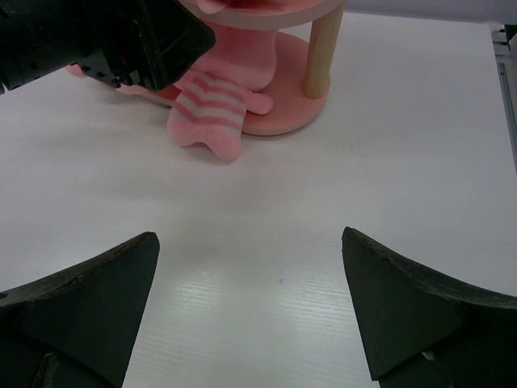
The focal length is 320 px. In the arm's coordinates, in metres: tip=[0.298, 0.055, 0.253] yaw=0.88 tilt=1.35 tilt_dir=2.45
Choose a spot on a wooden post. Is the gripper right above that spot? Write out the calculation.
Wooden post: pixel (325, 27)
Where the gripper would land: (263, 308)
Offset right in the image ≈ 0.074 m
Offset up in the image ≈ 0.257 m
Image right, in the arm's axes = (cos(yaw), sin(yaw)) = (cos(0.88), sin(0.88)) = (0.637, 0.771)
Image up, in the arm's axes = (-sin(yaw), cos(yaw)) = (-0.771, 0.637)
Move = offset right × image right + offset up × image up = 0.074 × (0.637, 0.771) + 0.257 × (-0.771, 0.637) = (-0.151, 0.221) m
New position = tip + move = (0.298, 0.055) + (-0.151, 0.221) = (0.147, 0.276) m
Length of the move = √((-0.151)² + 0.221²) = 0.268 m
Lined up (within 0.02 m)? 0.268 ≥ 0.02, so no
